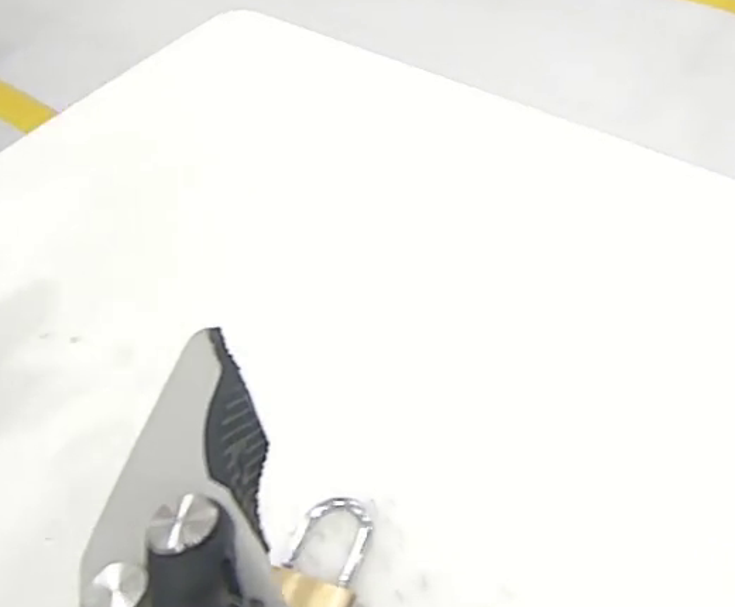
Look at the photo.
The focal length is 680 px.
Please report the distance between the lens and the surface at 642,225. Tell me briefly.
The camera is 44.0 centimetres from the surface at 642,225.
Compute the norm of the vector from the surface at 308,102 to the surface at 728,144. Tell me briefly.
About 127.2 centimetres, straight-line.
Let me know the depth of the surface at 728,144. Tell me briefly.
145.9 centimetres from the camera.
Estimate how far from the lens the surface at 107,298 is. Tell me briefly.
The camera is 50.5 centimetres from the surface at 107,298.
Which sits in front relative to the camera, the surface at 666,563 or the surface at 308,102? Tell me briefly.
It's the surface at 666,563.
Camera distance of the surface at 466,596? Tell me briefly.
Estimated at 32.3 centimetres.
Find out if the surface at 19,103 is farther than 420 centimetres from the camera
No
What is the distance between the surface at 642,225 and the surface at 19,103, measured point to point? Tell me briefly.
Roughly 209.5 centimetres in a straight line.
